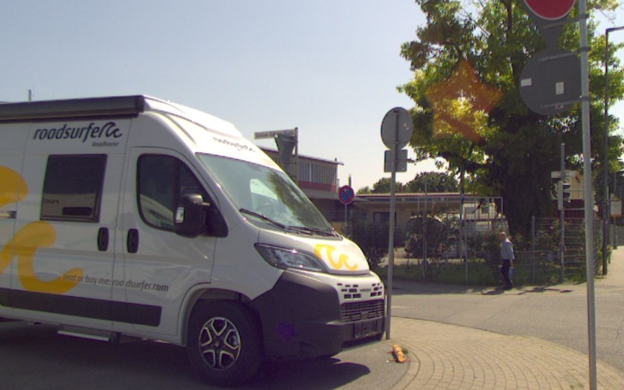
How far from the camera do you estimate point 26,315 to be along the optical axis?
23.2ft

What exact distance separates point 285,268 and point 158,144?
1743mm

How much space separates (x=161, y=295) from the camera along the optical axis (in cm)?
621

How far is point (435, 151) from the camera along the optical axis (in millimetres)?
32353

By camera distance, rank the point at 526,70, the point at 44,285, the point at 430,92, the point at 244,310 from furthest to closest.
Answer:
the point at 430,92 → the point at 44,285 → the point at 526,70 → the point at 244,310

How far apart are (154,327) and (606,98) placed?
24296 mm

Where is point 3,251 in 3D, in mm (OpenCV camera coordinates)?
(-3259, 573, 7252)

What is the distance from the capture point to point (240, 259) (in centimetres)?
589

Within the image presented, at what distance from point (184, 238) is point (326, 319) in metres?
1.49

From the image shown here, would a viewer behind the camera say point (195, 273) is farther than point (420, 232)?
No

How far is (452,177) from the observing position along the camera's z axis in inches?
1236

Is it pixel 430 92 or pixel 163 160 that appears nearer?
pixel 163 160

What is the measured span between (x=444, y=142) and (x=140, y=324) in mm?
24935

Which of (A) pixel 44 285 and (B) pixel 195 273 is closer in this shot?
(B) pixel 195 273

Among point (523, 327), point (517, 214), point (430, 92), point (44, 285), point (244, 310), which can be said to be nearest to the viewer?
point (244, 310)

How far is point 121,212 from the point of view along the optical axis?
6.52 metres

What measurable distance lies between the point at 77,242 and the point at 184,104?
5.73 feet

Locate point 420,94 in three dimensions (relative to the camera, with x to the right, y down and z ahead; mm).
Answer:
(4726, -4172, 29784)

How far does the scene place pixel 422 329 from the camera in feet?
35.9

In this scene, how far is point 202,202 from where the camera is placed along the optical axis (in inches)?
232

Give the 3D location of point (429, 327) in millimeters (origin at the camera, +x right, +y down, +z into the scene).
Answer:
(1952, 2112, 11133)

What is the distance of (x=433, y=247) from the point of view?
71.9ft

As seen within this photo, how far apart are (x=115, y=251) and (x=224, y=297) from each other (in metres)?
1.24
